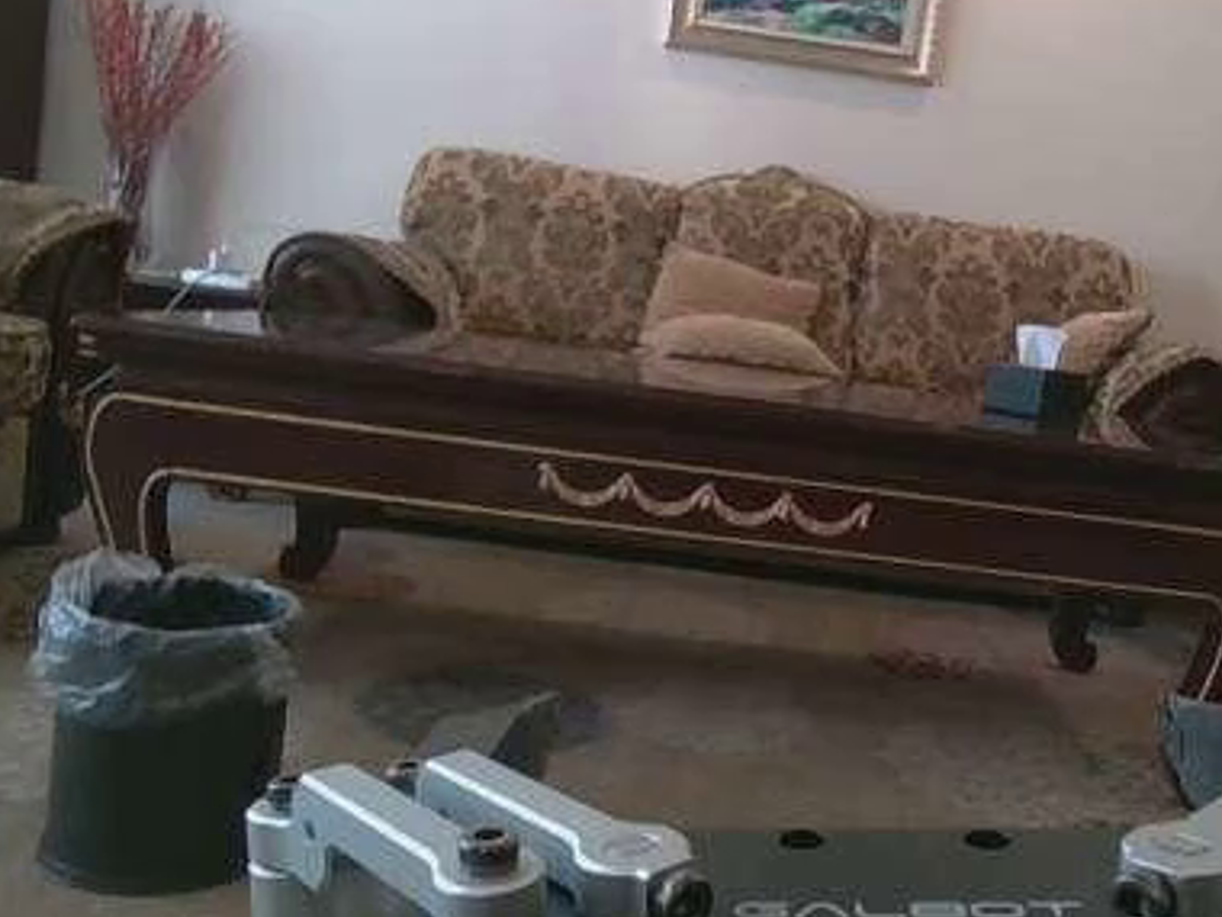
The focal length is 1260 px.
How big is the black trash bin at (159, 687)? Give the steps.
Actual size: about 33.7 cm
Edges: (134, 892), (174, 573)
Size in the image = sqrt((174 - 134)^2 + (892 - 573)^2) = 321 px
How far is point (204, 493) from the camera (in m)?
3.014
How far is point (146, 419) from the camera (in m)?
1.680
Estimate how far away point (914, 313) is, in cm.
350.7
